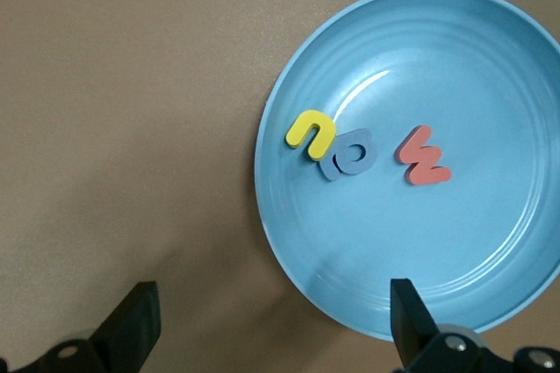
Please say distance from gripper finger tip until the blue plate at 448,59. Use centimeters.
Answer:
It measures 16.0 centimeters.
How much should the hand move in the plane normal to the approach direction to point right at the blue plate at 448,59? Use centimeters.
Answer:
It's 9.8 centimeters to the right and 10.0 centimeters up.
